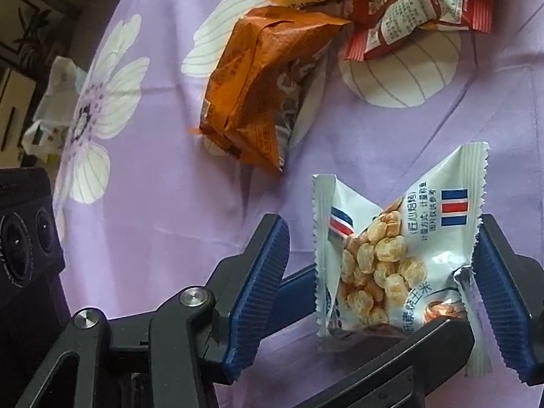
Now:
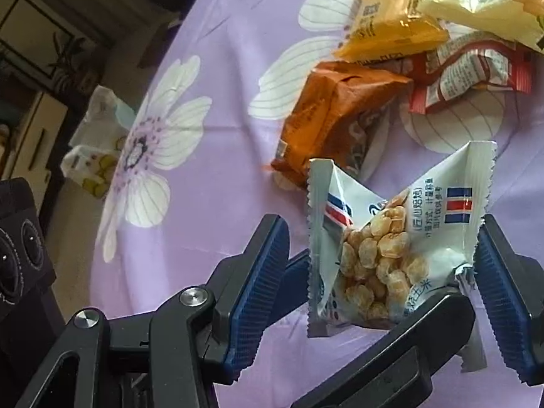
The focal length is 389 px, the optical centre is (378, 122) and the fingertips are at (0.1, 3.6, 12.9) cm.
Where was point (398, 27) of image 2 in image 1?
out of view
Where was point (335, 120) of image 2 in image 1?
[257, 71]
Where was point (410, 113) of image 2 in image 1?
[347, 60]
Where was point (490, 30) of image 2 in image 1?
out of view
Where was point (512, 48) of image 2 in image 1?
out of view
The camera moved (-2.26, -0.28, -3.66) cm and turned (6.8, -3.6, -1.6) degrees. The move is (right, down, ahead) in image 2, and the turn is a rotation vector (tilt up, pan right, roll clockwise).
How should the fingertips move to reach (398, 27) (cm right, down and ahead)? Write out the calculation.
Same point in image 1: out of view, so can't triangulate
Estimated depth ≈ 24.7 cm
Right of the camera = (x − centre x) × depth ÷ focal length = (398 − 378) × 24.7 ÷ 389 = 1.3 cm
Down from the camera = (y − centre y) × depth ÷ focal length = (27 − 122) × 24.7 ÷ 389 = -6.0 cm
Offset = (right, down, depth) − fingertips = (1.3, -6.0, 24.7) − (0.1, 3.6, 12.9) = (1.2, -9.6, 11.8) cm
Between the fingers? no
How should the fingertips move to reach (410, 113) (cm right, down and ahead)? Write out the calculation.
Same point in image 1: (347, 60)
Lens distortion: small
Corrected for the turn = (347, 60) rotated by (-6.8, 3.6, 1.6) degrees = (373, 106)
Disparity in x = 373 − 410 = -37 px
Pixels from centre = 373 − 378 = -5 px
Depth = (focal length × move right − pixels from centre × move ahead) ÷ disparity = (389 × (-2.26) − (-5) × (-3.66)) ÷ (-37) = (-879.14 − 18.3) ÷ (-37) = -897.44 ÷ (-37) = 24.3 cm
Right of the camera = (x − centre x) × depth ÷ focal length = (410 − 378) × 24.3 ÷ 389 = 2.0 cm
Down from the camera = (y − centre y) × depth ÷ focal length = (113 − 122) × 24.3 ÷ 389 = -0.6 cm
Offset = (right, down, depth) − fingertips = (2.0, -0.6, 24.3) − (0.1, 3.6, 12.9) = (1.9, -4.2, 11.4) cm
Between the fingers? no
